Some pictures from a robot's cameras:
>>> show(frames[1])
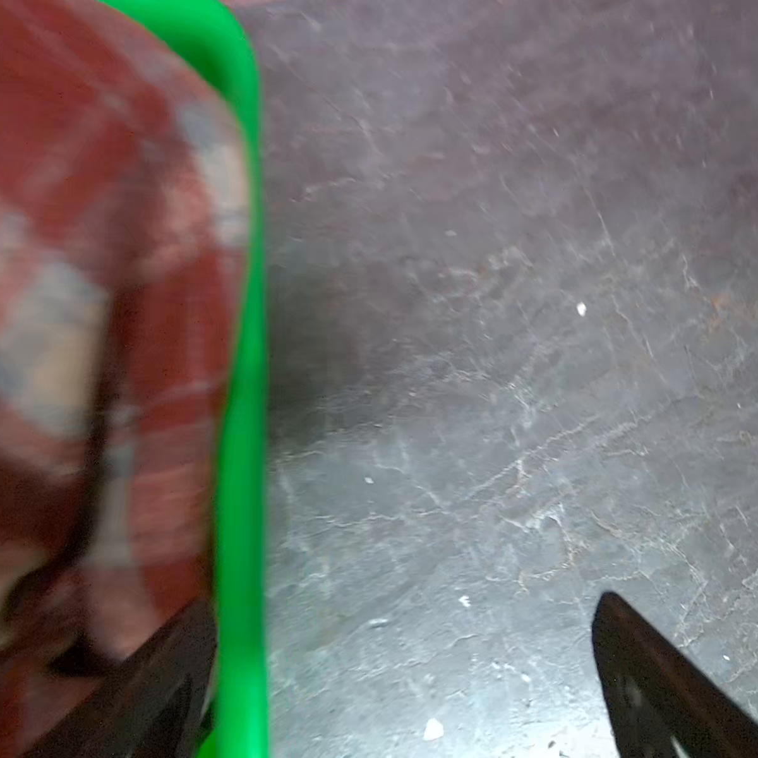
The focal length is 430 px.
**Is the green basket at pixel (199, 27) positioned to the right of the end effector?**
no

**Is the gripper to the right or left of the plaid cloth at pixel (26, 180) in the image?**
right

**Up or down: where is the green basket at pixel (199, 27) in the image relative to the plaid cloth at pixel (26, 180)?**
up

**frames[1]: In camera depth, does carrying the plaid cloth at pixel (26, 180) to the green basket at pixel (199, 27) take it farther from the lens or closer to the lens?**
farther

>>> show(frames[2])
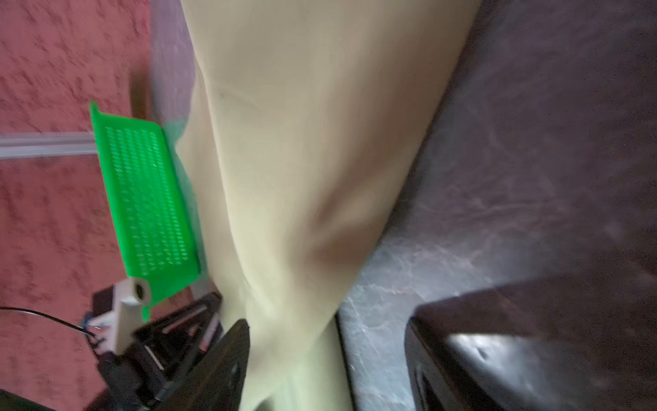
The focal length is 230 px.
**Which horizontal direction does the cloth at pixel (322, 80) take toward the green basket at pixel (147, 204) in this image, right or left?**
left

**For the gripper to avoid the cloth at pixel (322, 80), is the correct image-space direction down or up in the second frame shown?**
down

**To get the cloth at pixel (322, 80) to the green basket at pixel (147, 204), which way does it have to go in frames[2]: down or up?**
down

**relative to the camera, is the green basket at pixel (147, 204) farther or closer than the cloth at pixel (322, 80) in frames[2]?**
farther

